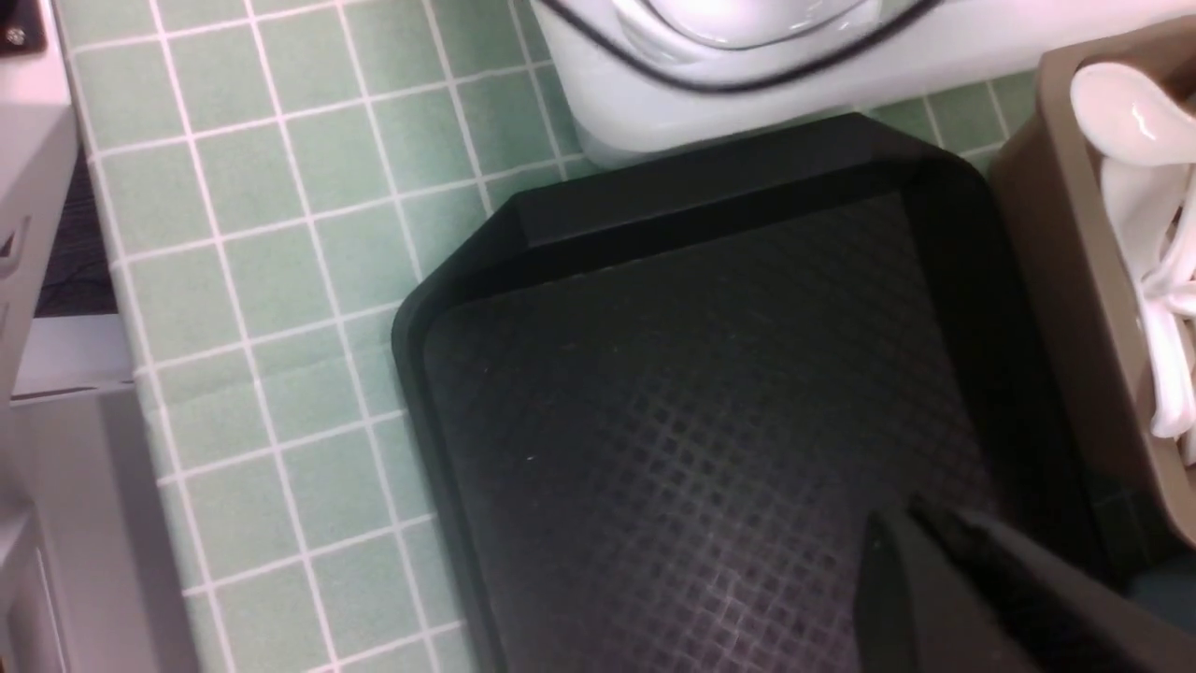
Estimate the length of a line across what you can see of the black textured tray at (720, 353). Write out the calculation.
True size ≈ 30.0 cm
Edge pixels: (435, 498), (1036, 338)
Size in the image = √((1036 − 435)² + (498 − 338)²) = 622 px
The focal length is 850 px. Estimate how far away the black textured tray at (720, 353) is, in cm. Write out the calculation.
Distance from the camera = focal length × true size / size in the image = 850 × 30.0 / 622 = 41.0 cm
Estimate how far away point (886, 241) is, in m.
0.431
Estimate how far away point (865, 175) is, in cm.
41.4
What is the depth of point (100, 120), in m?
0.374
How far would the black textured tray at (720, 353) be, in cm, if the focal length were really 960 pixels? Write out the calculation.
Distance from the camera = focal length × true size / size in the image = 960 × 30.0 / 622 = 46.3 cm
